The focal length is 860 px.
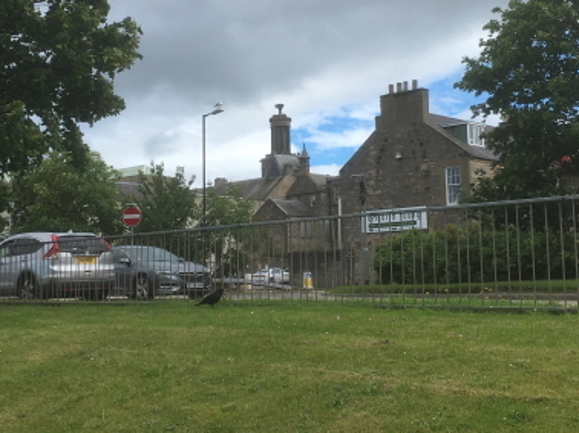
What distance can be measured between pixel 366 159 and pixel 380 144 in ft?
5.35

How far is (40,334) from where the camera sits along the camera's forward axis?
11624 millimetres

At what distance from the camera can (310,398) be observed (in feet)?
21.7

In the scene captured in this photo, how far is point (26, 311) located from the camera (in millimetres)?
15525

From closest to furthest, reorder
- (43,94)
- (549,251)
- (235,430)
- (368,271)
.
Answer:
(235,430) < (549,251) < (368,271) < (43,94)

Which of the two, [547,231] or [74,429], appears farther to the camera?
[547,231]

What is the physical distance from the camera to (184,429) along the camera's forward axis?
6.51 metres

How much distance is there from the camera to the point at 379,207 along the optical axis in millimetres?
62581

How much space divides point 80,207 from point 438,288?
4323 centimetres

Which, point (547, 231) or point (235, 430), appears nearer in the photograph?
point (235, 430)

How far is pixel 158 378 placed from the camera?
8060 millimetres

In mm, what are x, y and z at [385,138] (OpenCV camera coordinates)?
(6925, -5668, 62044)

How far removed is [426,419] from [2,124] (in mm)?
10863

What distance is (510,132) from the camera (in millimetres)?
31900

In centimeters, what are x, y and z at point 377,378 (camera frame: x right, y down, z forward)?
(69, 127, 688)

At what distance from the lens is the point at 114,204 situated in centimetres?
5240

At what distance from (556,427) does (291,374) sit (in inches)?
106

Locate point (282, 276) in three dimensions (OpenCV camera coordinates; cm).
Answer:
(-11, 94, 1376)

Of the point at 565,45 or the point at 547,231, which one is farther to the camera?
the point at 565,45

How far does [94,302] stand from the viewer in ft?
53.7

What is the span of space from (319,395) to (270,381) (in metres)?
0.74

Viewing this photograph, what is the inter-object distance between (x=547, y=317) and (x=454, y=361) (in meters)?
2.88

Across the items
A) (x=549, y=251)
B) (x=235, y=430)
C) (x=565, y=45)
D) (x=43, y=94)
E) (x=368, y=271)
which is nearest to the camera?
(x=235, y=430)
